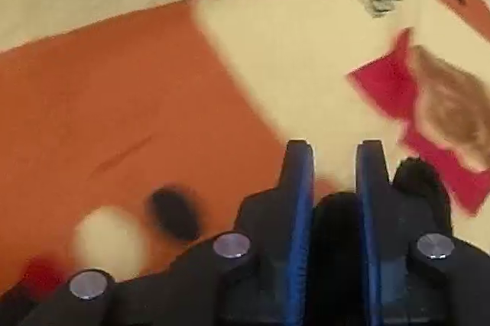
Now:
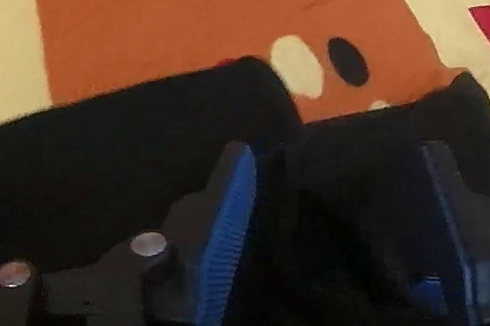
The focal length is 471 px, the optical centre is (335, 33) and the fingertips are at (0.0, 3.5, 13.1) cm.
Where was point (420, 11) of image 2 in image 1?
[276, 107]
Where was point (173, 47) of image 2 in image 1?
out of view
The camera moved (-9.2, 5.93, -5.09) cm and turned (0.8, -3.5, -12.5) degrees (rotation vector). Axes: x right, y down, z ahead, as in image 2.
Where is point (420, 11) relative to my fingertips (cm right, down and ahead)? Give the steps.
Match in image 1: (276, 107)
Lens distortion: small
Corrected for the turn = (276, 107) rotated by (-0.8, 3.5, 12.5) degrees = (289, 102)
Disparity in x = 289 - 420 = -131 px
Pixels from centre = 289 - 335 = -46 px
Depth = (focal length · move right - pixels from centre · move ahead) / disparity = (471 · (-9.2) - (-46) · (-5.09)) / (-131) = (-4333.2 - 234.14) / (-131) = -4567.34 / (-131) = 34.9 cm
Right of the camera = (x - centre x) · depth / focal length = (420 - 335) · 34.9 / 471 = 6.3 cm
Down from the camera = (y - centre y) · depth / focal length = (11 - 33) · 34.9 / 471 = -1.6 cm
Offset = (right, down, depth) - fingertips = (6.3, -1.6, 34.9) - (0.0, 3.5, 13.1) = (6.3, -5.1, 21.8) cm
If I closed now, would that point be between the fingertips? no
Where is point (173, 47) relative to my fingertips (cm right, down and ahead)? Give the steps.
Match in image 1: out of view, so can't triangulate
Depth by eye ≈ 20.3 cm
Right of the camera ≈ -7.3 cm
Down from the camera ≈ 0.7 cm
Offset = (right, down, depth) - fingertips = (-7.3, 0.7, 20.3) - (0.0, 3.5, 13.1) = (-7.3, -2.8, 7.2) cm
If I closed now, would that point be between the fingertips? no
